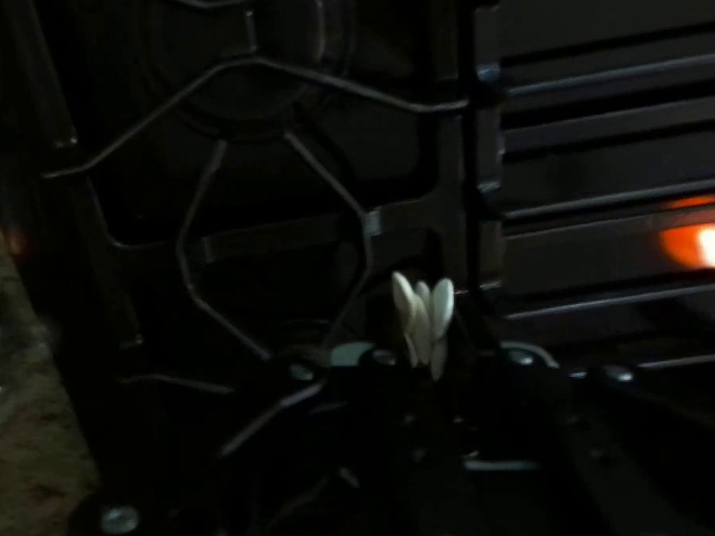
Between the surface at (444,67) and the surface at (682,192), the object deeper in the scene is the surface at (682,192).
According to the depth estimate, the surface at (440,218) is 34.4 cm from the camera.
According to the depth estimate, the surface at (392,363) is 12.7 cm from the camera.
